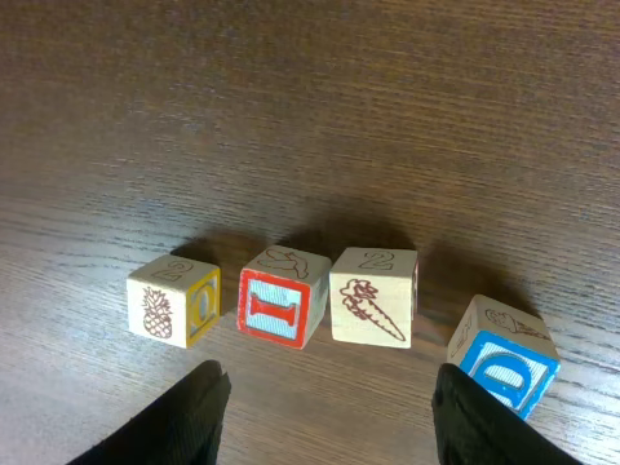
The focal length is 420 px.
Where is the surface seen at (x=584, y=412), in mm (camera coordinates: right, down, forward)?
(116, 76, 171)

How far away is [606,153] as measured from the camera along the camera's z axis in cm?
14.2

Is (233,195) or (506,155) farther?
(233,195)

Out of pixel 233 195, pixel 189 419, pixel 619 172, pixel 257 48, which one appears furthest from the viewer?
pixel 233 195

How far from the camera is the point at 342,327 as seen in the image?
160 mm

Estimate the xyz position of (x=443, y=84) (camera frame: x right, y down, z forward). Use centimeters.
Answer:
(4.9, -5.5, 15.2)

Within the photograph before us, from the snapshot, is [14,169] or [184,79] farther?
[14,169]

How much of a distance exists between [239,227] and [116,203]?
69mm

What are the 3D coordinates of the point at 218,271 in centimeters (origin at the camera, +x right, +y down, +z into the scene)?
(-4.4, 1.9, 20.7)

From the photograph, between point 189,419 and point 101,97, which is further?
point 101,97

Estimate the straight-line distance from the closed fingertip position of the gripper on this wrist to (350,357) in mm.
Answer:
108

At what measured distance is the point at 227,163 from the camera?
0.620ft

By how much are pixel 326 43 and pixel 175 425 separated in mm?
143

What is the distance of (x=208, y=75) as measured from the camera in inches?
7.09

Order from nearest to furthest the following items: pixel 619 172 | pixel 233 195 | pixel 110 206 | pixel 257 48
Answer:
1. pixel 619 172
2. pixel 257 48
3. pixel 233 195
4. pixel 110 206

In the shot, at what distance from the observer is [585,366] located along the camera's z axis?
0.541ft

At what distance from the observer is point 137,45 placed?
0.187 m

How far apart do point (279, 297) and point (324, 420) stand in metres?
0.088

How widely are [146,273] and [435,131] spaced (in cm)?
13.8

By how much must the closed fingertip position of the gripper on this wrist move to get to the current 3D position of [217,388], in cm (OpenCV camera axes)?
(-2.3, -0.1, -0.5)

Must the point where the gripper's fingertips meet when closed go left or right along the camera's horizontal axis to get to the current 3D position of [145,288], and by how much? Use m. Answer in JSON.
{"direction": "left", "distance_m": 0.075}

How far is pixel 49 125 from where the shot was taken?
0.215 meters

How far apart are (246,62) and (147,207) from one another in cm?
8.7

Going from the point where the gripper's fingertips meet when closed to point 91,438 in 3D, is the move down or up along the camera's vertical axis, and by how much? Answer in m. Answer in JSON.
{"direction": "down", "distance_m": 0.101}

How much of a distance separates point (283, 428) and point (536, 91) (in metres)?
0.198

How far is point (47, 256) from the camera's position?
0.795 feet

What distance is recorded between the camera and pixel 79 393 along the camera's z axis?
26.9 cm
